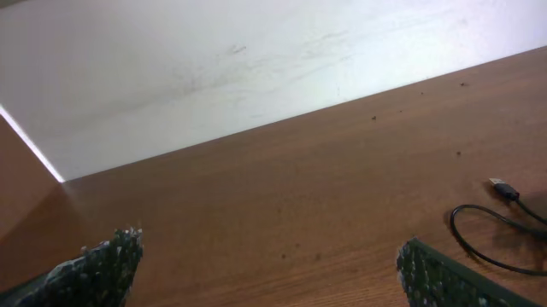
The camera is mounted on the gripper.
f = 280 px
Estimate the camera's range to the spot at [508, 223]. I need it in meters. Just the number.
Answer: 0.267
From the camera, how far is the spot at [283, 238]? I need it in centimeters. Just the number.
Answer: 33.2
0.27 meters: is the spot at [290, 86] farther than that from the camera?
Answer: yes
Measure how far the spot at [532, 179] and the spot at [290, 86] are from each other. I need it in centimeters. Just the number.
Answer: 42.5
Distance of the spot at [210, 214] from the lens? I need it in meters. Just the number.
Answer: 0.410
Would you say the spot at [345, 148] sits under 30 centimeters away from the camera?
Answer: no
